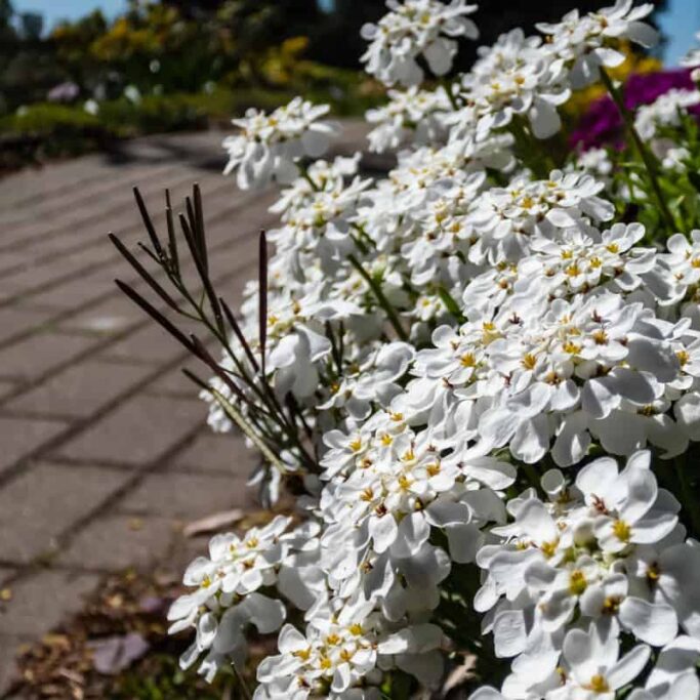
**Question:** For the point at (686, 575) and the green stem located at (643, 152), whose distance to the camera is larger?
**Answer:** the green stem located at (643, 152)

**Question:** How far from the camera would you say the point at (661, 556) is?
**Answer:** ~309 mm

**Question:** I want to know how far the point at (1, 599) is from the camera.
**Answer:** ~594 mm

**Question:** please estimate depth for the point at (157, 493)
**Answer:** ~663 mm

